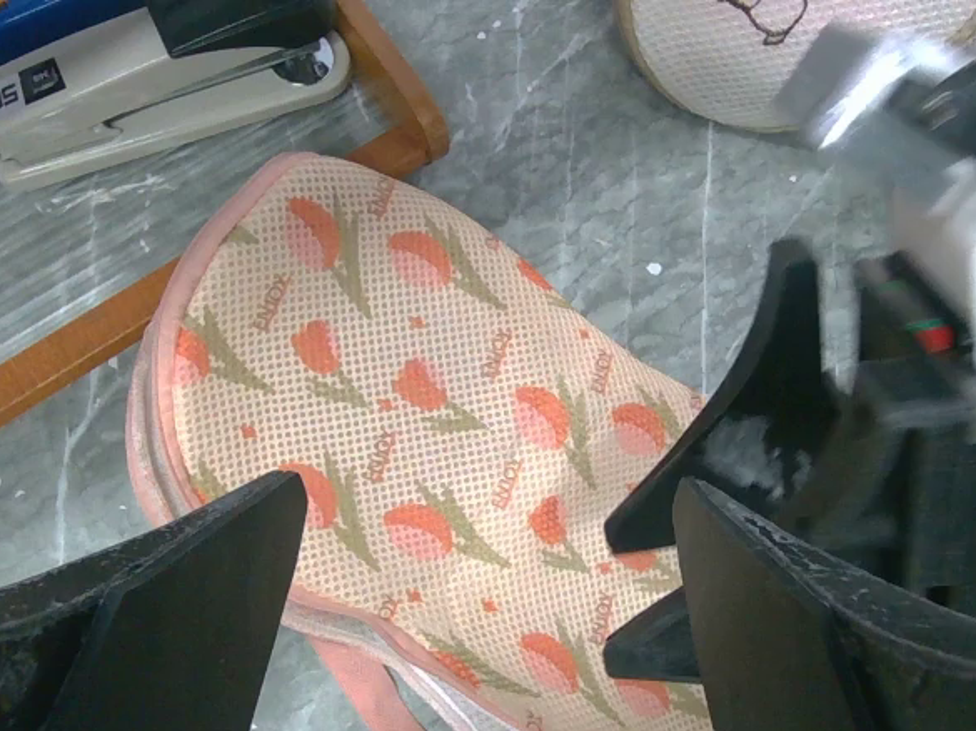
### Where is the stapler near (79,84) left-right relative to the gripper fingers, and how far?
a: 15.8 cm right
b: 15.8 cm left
b: 15.8 cm left

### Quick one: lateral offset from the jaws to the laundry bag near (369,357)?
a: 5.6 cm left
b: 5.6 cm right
a: 5.6 cm left

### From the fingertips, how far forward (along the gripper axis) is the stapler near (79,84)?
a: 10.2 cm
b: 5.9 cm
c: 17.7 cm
c: 17.7 cm

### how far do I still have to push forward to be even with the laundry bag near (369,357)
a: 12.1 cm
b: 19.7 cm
a: 12.1 cm

